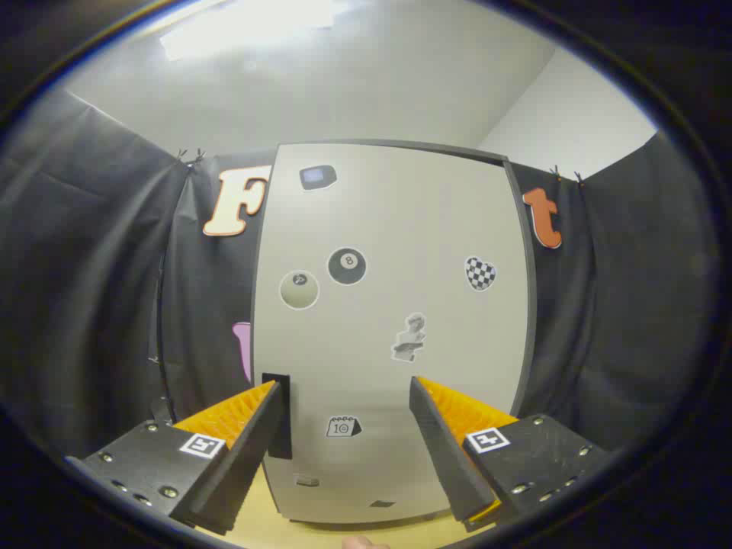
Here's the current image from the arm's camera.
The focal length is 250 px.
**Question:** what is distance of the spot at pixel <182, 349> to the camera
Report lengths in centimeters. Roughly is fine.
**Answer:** about 65 centimeters

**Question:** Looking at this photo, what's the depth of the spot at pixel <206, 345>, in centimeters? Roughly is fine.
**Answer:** about 66 centimeters

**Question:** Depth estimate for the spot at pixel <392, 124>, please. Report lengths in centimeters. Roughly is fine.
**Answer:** about 146 centimeters

